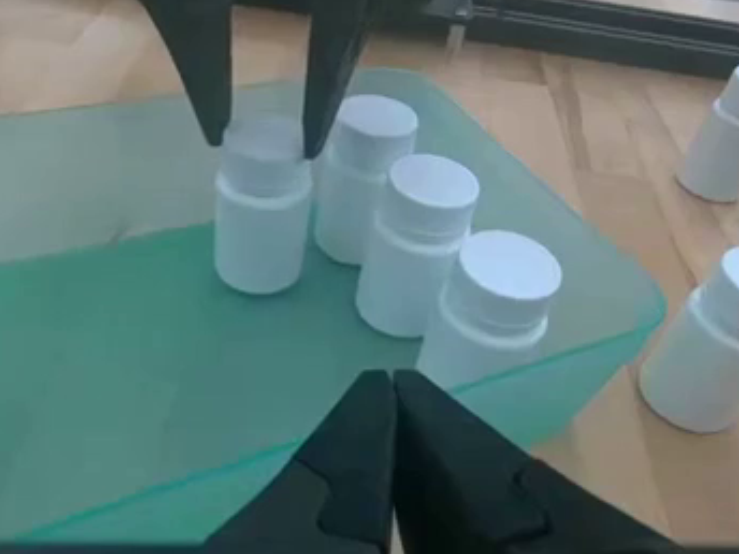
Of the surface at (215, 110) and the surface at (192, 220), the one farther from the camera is the surface at (192, 220).
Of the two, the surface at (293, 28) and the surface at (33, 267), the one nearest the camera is the surface at (33, 267).
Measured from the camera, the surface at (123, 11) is 515 millimeters away.
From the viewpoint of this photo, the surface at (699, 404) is 286 millimeters away.
